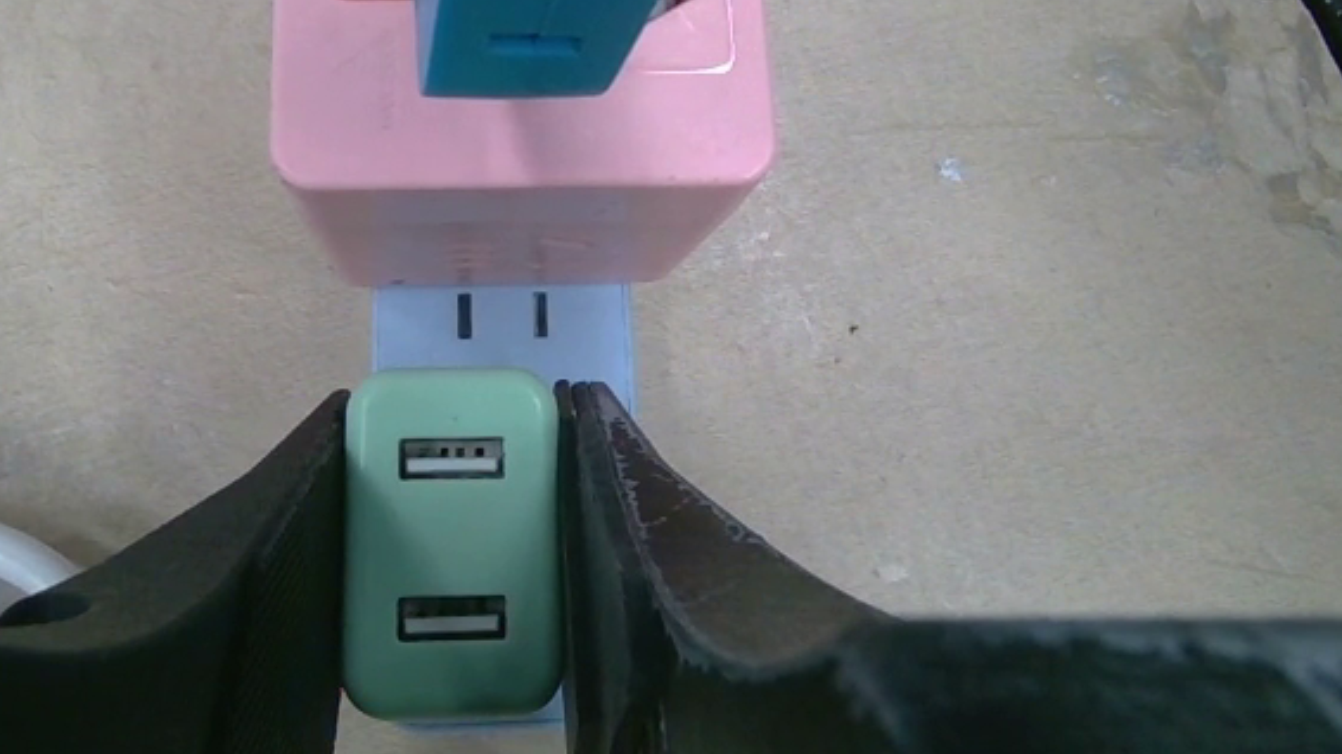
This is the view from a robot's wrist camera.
Operator: If you swept your eyes down from the top edge of the picture, which of the pale strip or the pink socket block at (525, 145) would you come to first?
Robot: The pink socket block
Operator: Which way should the gripper drift, left or right, to steer clear of the green charger?
Robot: Right
